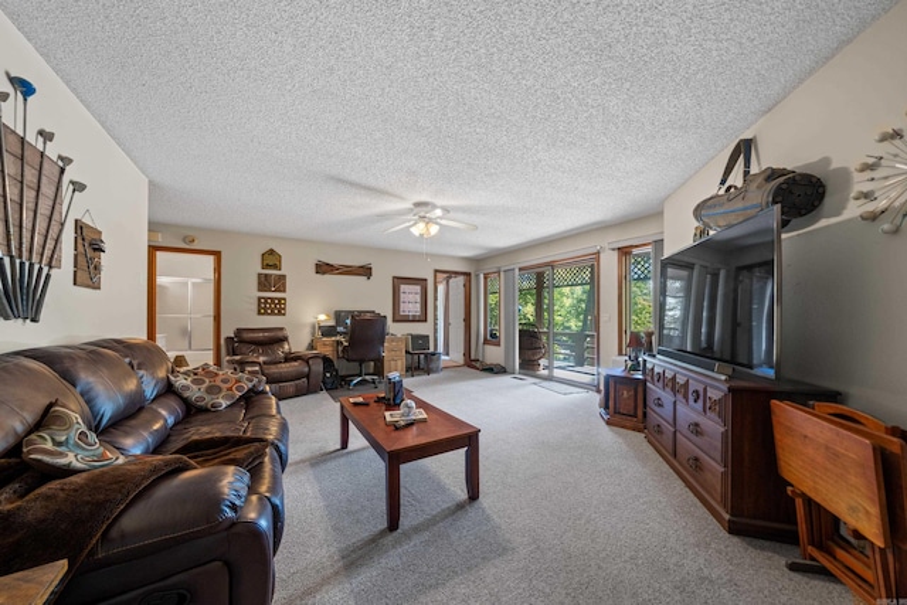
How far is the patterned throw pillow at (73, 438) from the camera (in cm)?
106.2
